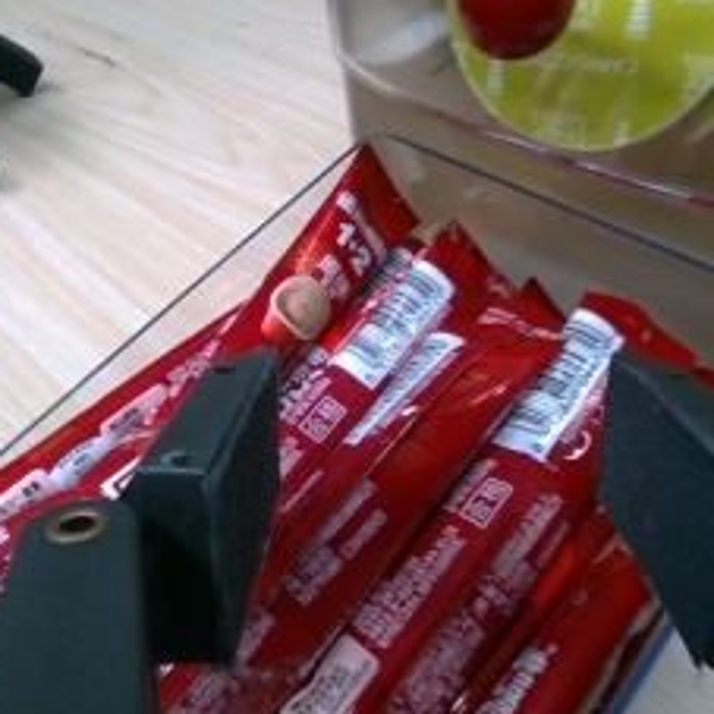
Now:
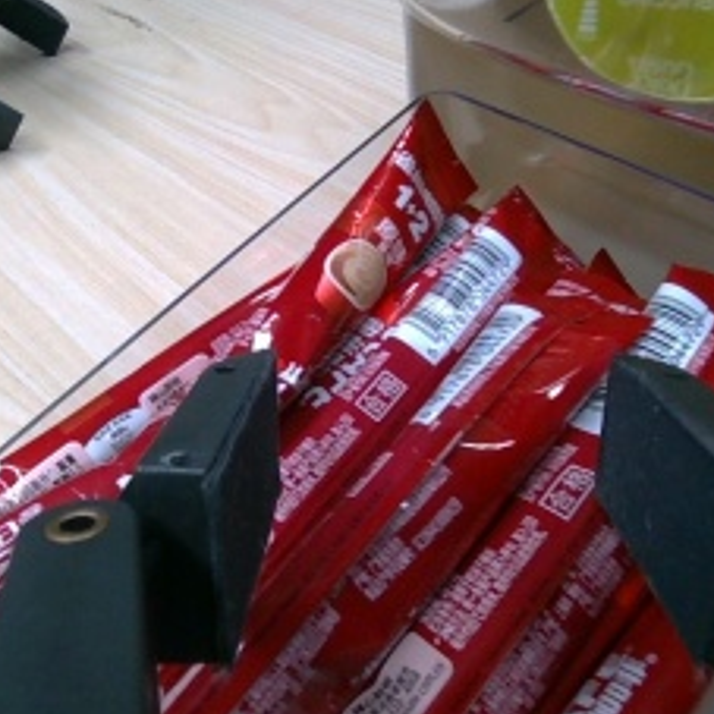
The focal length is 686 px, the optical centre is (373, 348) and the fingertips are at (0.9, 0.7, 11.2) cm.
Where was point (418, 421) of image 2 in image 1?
[347, 442]
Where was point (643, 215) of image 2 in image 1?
[562, 248]
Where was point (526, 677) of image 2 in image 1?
[446, 671]
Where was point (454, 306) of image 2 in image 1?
[391, 335]
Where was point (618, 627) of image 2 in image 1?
[533, 624]
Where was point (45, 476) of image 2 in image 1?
[11, 502]
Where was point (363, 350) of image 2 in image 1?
[308, 377]
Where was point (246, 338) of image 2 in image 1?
[199, 369]
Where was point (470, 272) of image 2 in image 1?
[406, 303]
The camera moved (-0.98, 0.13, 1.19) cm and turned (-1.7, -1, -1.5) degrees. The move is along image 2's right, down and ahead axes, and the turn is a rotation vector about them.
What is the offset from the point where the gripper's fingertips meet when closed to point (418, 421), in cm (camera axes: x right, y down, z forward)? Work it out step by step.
In image 1: (347, 442)
Lens distortion: small
Corrected for the turn = (347, 442) rotated by (1.7, 1, 1.5) degrees = (357, 421)
Disparity in x = 357 - 418 = -61 px
Pixels from centre = 357 - 373 = -16 px
Depth = (focal length * move right - pixels from centre * move ahead) / disparity = (686 * (-0.98) - (-16) * 1.19) / (-61) = (-672.28 - (-19.04)) / (-61) = -653.24 / (-61) = 10.7 cm
Right of the camera = (x - centre x) * depth / focal length = (418 - 373) * 10.7 / 686 = 0.7 cm
Down from the camera = (y - centre y) * depth / focal length = (421 - 348) * 10.7 / 686 = 1.1 cm
Offset = (right, down, depth) - fingertips = (0.7, 1.1, 10.7) - (0.9, 0.7, 11.2) = (-0.2, 0.4, -0.5) cm
If I closed now, would that point be between the fingertips? yes
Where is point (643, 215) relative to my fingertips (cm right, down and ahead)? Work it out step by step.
In image 1: (562, 248)
Lens distortion: small
Corrected for the turn = (562, 248) rotated by (1.7, 1, 1.5) degrees = (579, 232)
Disparity in x = 579 - 643 = -64 px
Pixels from centre = 579 - 373 = 206 px
Depth = (focal length * move right - pixels from centre * move ahead) / disparity = (686 * (-0.98) - 206 * 1.19) / (-64) = (-672.28 - 245.14) / (-64) = -917.42 / (-64) = 14.3 cm
Right of the camera = (x - centre x) * depth / focal length = (643 - 373) * 14.3 / 686 = 5.6 cm
Down from the camera = (y - centre y) * depth / focal length = (215 - 348) * 14.3 / 686 = -2.8 cm
Offset = (right, down, depth) - fingertips = (5.6, -2.8, 14.3) - (0.9, 0.7, 11.2) = (4.7, -3.5, 3.1) cm
If I closed now, would that point be between the fingertips? no
